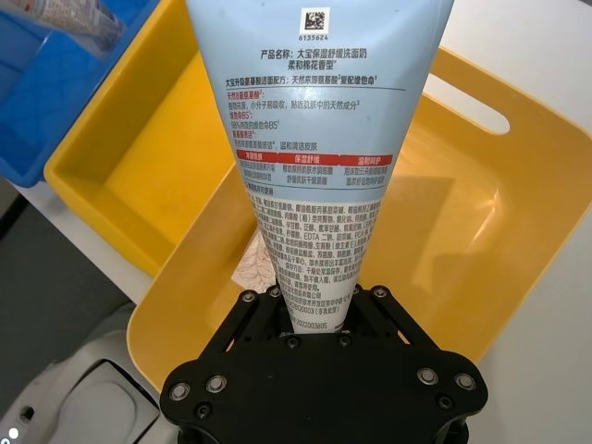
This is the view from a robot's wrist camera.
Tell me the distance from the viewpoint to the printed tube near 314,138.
About 10.0 centimeters

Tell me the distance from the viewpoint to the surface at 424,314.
About 31.5 centimeters

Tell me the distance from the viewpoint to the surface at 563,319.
About 29.1 centimeters

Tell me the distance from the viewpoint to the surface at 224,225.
About 28.6 centimeters

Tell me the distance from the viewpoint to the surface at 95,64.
About 41.8 centimeters

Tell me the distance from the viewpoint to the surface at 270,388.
About 10.5 centimeters

